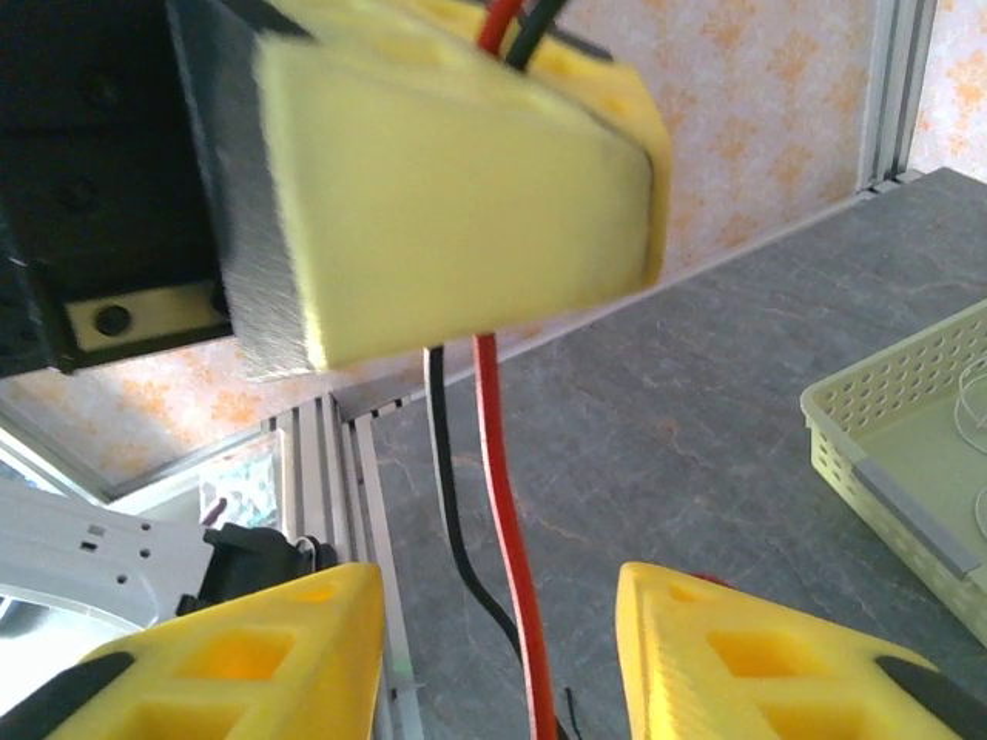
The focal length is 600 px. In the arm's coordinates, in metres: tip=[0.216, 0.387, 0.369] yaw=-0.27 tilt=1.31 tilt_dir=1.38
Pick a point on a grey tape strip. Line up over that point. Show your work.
Grey tape strip: at (933, 535)
Going straight down, the gripper lands at: (502, 591)
Offset right in the picture ≈ 0.169 m
Offset up in the picture ≈ 0.136 m
Picture right, in the arm's axes = (cos(yaw), sin(yaw)) = (cos(-0.27), sin(-0.27)) = (0.964, -0.267)
Picture up, in the arm's axes = (-sin(yaw), cos(yaw)) = (0.267, 0.964)
Move = offset right × picture right + offset up × picture up = 0.169 × (0.964, -0.267) + 0.136 × (0.267, 0.964) = (0.199, 0.086) m
New position = tip + move = (0.216, 0.387) + (0.199, 0.086) = (0.415, 0.473) m
Distance to move = √(0.199² + 0.086²) = 0.217 m
Lined up already (within 0.02 m)? 0.217 ≥ 0.02, so no
